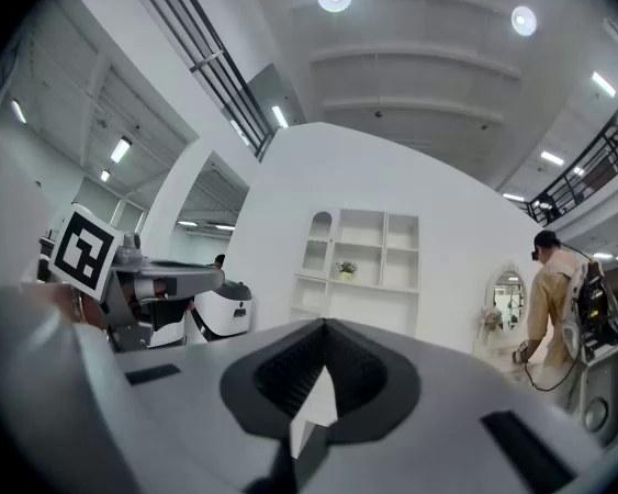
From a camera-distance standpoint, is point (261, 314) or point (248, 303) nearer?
point (248, 303)

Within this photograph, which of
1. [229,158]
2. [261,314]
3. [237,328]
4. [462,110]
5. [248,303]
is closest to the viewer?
[237,328]

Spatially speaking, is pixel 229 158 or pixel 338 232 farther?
pixel 229 158

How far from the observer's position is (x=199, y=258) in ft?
17.19

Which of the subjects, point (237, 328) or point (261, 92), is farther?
point (261, 92)

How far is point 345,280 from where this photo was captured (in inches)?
49.60

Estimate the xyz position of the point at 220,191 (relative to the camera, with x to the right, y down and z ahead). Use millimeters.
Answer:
(-1686, -1013, 2855)

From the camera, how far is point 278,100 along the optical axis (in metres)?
3.70

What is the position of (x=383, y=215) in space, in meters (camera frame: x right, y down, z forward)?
(0.645, -0.270, 1.324)

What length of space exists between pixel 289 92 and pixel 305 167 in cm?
312.6

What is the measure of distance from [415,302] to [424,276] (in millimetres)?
313

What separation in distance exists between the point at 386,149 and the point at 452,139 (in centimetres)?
401.6

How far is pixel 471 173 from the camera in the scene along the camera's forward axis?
3166mm

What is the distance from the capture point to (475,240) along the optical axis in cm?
112.9

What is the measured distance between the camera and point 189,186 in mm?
1462

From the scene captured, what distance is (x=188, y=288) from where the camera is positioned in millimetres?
170

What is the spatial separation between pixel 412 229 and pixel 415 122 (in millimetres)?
4494

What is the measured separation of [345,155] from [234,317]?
2144 millimetres

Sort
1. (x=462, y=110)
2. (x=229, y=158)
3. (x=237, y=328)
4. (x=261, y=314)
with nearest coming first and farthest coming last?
(x=237, y=328) < (x=261, y=314) < (x=229, y=158) < (x=462, y=110)

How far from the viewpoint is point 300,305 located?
1341mm

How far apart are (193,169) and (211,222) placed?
3572mm

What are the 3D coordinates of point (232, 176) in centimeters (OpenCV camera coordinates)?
(-109.9, -97.7, 213.0)

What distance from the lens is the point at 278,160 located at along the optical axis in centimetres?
226.2
